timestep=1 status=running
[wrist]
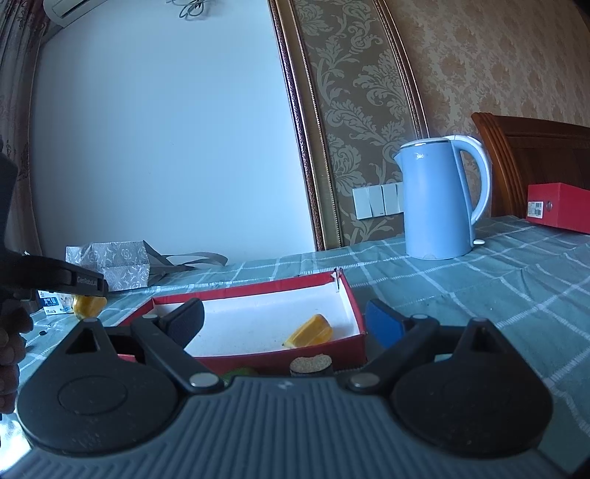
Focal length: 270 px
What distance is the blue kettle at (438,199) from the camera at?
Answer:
458 millimeters.
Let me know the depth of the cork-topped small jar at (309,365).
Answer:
205 millimeters.
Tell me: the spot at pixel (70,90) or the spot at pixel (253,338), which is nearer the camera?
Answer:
The spot at pixel (253,338).
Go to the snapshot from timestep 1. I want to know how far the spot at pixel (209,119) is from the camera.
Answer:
825 millimeters.
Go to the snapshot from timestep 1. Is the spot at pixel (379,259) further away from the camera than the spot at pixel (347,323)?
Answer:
Yes.
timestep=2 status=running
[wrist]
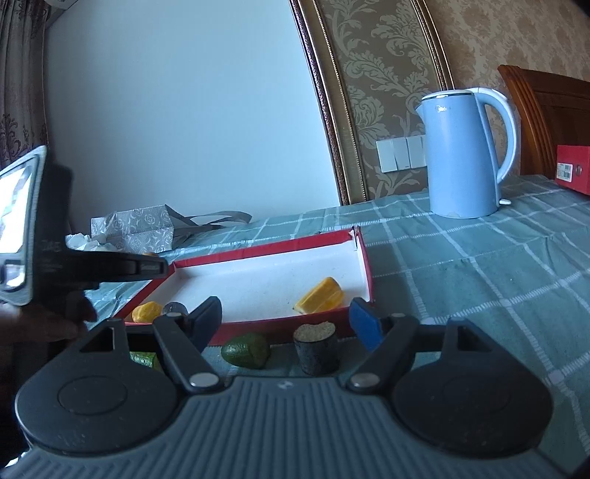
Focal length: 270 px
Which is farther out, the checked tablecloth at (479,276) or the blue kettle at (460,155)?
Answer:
The blue kettle.
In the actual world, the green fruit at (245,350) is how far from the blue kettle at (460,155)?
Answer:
456 millimeters.
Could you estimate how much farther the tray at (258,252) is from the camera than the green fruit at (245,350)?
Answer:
212 millimeters.
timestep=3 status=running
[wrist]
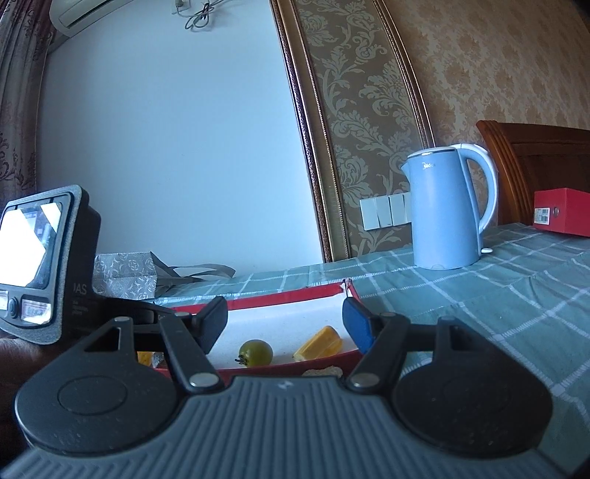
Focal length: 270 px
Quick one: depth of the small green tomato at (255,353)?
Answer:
261 millimeters.
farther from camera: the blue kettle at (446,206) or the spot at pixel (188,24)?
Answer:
The spot at pixel (188,24).
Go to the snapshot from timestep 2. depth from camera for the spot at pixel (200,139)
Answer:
850 millimeters.
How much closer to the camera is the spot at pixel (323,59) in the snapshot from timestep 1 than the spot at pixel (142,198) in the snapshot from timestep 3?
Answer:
179 millimeters.
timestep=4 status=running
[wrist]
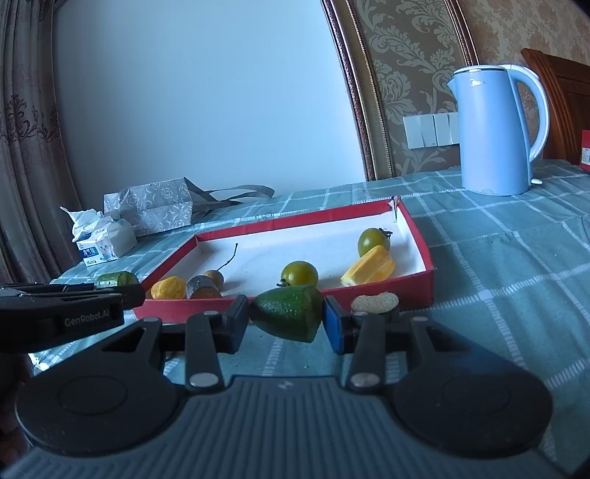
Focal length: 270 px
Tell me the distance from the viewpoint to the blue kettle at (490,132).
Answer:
349 millimeters.
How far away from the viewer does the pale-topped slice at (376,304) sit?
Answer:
182 millimeters.
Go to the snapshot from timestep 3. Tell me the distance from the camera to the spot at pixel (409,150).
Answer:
743 millimeters.
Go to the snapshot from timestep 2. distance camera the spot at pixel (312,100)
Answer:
737 millimeters.
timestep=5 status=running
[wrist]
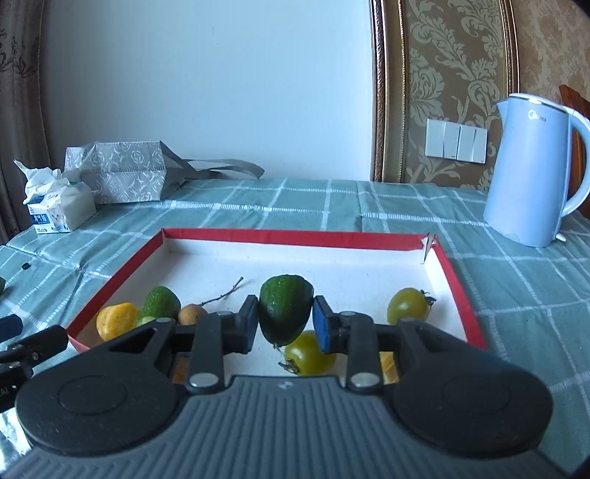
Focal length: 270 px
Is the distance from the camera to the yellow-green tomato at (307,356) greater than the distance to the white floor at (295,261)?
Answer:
No.
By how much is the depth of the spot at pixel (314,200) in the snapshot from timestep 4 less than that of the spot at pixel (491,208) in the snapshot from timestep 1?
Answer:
128 millimeters.
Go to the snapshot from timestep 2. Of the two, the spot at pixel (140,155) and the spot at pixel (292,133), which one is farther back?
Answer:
The spot at pixel (140,155).
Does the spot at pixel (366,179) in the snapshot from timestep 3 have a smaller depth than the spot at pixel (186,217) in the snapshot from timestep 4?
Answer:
No.
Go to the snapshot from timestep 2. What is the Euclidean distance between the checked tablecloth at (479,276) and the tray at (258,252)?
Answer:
316 millimeters.
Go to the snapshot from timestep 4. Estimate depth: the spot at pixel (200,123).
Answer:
833 millimeters.
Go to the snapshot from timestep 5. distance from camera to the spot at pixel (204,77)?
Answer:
647 millimeters.
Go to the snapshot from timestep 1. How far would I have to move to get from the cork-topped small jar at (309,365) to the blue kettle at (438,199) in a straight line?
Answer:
409 millimeters.
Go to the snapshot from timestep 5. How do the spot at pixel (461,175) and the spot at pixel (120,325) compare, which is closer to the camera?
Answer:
The spot at pixel (120,325).
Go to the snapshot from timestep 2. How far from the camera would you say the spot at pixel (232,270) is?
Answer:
437 millimeters.
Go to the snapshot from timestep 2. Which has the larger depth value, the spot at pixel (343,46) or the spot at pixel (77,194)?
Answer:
The spot at pixel (77,194).
